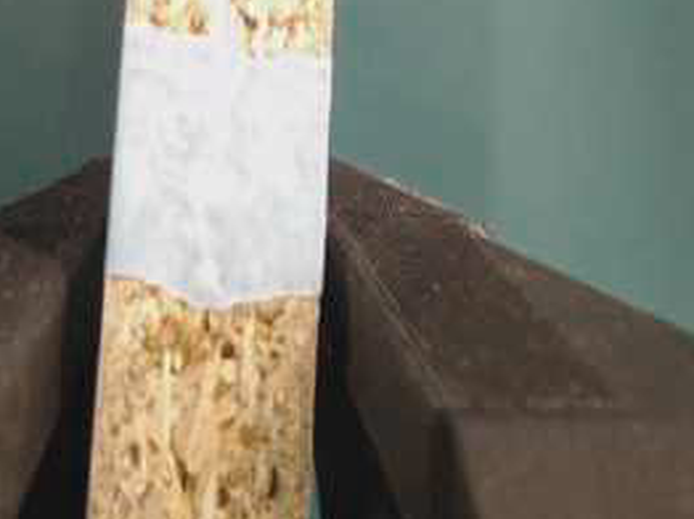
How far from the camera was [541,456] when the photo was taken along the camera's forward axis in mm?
83

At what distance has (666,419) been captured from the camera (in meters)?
0.086

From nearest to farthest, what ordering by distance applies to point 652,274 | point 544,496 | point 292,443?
point 544,496 → point 292,443 → point 652,274

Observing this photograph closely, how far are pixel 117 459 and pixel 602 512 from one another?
46mm

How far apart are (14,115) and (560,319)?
6.4 centimetres

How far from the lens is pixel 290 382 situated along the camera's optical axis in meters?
0.118

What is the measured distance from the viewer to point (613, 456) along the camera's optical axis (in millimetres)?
83

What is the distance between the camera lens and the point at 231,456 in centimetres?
10.3

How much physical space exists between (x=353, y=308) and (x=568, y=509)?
0.132ft

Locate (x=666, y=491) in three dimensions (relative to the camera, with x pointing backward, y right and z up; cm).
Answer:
(-8.1, 1.5, -1.1)

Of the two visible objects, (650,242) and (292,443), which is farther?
(650,242)

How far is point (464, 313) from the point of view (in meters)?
0.104

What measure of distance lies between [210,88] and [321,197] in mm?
18

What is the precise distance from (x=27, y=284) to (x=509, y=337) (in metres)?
0.032

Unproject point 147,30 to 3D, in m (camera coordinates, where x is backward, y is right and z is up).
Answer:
(-0.108, -0.013, 0.015)

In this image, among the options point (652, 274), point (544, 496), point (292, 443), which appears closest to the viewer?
point (544, 496)

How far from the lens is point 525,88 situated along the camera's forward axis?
0.509 feet

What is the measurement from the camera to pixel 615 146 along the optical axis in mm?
155

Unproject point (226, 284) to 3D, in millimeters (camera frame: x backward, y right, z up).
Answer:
(-114, -8, -2)

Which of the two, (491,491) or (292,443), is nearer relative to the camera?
(491,491)

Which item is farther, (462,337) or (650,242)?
(650,242)

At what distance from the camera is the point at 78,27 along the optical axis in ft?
0.495
